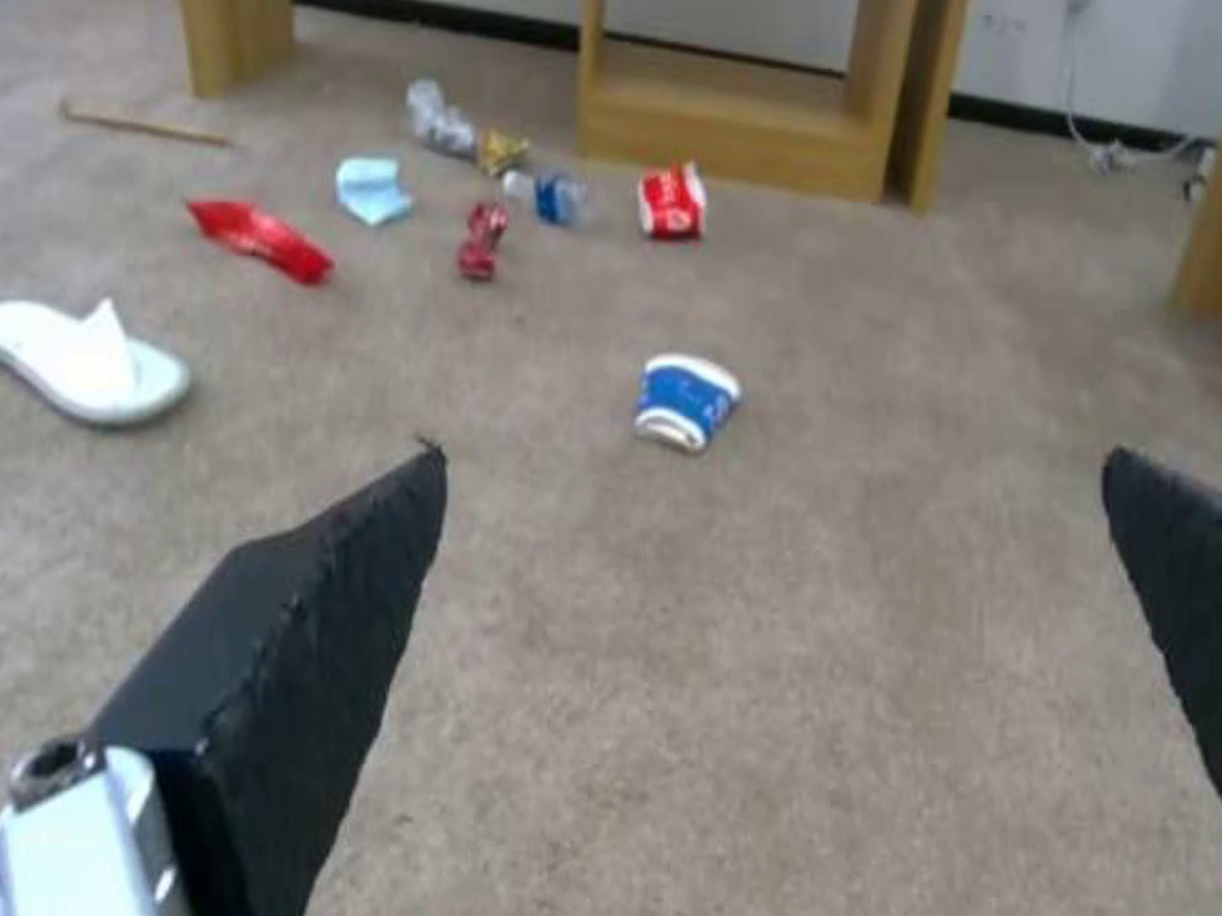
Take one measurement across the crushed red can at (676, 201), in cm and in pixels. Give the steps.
Actual size ≈ 11.0 cm
Opposite edges: (639, 201), (706, 201)
Size in the image = 706 - 639 = 67 px
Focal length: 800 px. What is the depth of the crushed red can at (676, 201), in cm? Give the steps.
Depth = focal length × actual size / size in the image = 800 × 11.0 / 67 = 131.3 cm
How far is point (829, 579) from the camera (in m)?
0.79
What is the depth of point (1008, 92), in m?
2.09
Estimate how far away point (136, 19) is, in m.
1.69
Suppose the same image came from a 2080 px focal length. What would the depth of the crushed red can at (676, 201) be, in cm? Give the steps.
Depth = focal length × actual size / size in the image = 2080 × 11.0 / 67 = 341.5 cm
